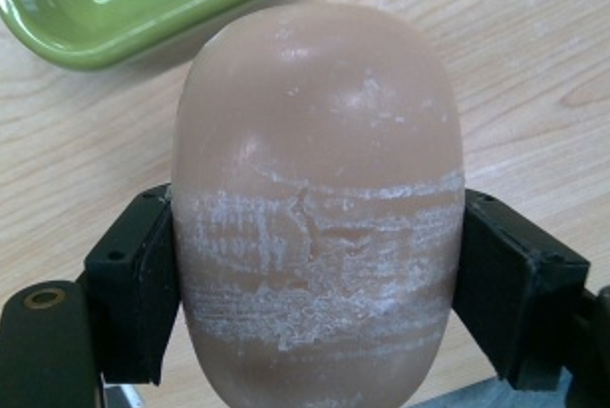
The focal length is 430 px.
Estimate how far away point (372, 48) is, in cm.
6.4
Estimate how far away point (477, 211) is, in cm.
8.0
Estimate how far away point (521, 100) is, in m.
0.163
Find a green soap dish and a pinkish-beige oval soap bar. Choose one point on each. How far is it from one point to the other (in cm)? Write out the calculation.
Green soap dish: pixel (88, 16), depth ≈ 13.8 cm
Pinkish-beige oval soap bar: pixel (318, 180), depth ≈ 6.4 cm
Offset in the image plane ≈ 8.7 cm
Depth offset = 13.8 − 6.4 = 7.4 cm
Distance = √(offset in the image plane² + depth offset²) = √(8.7² + 7.4²) = 11.4 cm
